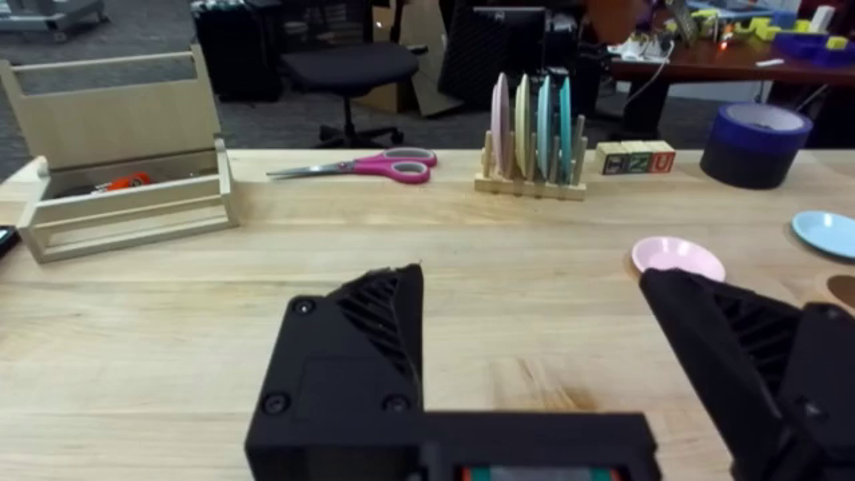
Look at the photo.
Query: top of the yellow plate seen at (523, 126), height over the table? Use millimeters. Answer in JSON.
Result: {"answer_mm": 118}
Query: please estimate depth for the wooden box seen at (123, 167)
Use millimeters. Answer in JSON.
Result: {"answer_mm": 554}
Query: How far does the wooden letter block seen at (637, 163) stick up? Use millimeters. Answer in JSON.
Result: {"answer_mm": 21}
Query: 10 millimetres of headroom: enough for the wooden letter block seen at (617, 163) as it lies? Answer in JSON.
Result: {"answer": false}
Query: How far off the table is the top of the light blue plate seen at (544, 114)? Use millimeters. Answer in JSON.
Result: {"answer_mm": 122}
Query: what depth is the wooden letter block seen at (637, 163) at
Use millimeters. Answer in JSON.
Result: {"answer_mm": 600}
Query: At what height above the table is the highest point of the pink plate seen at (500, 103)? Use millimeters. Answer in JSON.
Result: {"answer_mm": 119}
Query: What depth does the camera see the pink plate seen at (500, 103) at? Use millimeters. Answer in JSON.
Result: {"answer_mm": 512}
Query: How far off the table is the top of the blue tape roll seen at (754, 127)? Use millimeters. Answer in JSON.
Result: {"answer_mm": 74}
